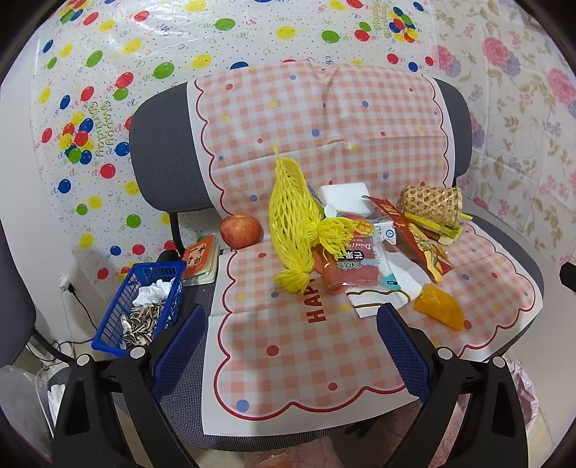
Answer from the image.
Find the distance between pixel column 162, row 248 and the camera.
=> approx. 590 millimeters
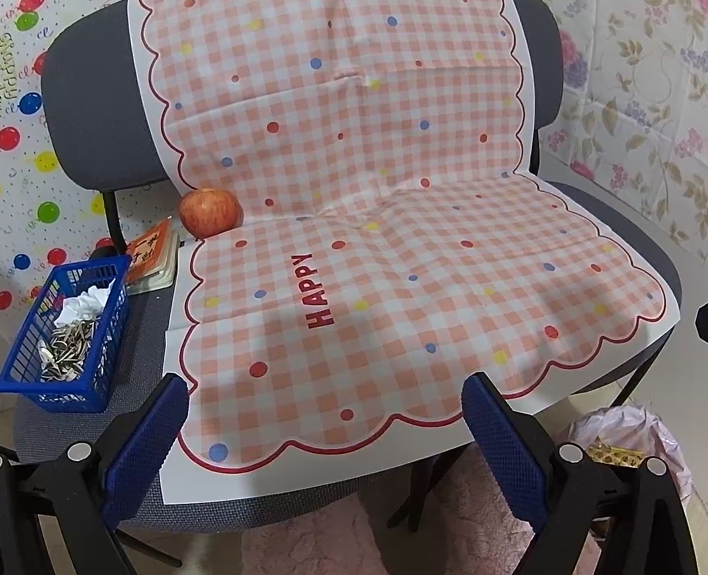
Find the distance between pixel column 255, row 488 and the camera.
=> approx. 204 millimeters
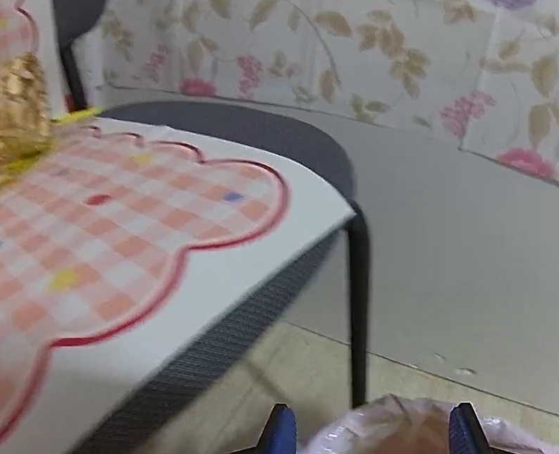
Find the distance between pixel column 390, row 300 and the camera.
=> approx. 669 millimeters
